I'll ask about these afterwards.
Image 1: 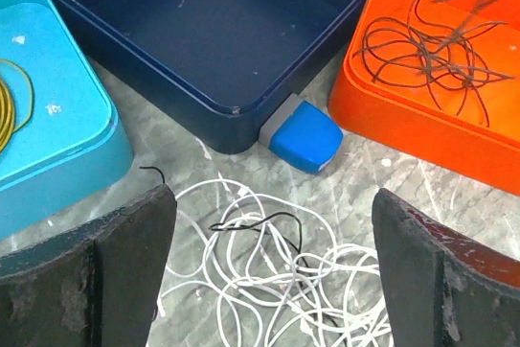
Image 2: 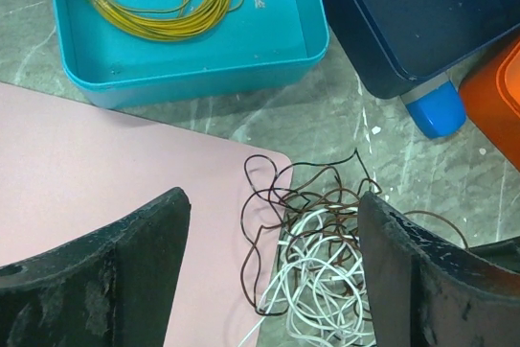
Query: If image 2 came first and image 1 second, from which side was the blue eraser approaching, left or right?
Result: right
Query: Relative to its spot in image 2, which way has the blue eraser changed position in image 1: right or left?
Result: left
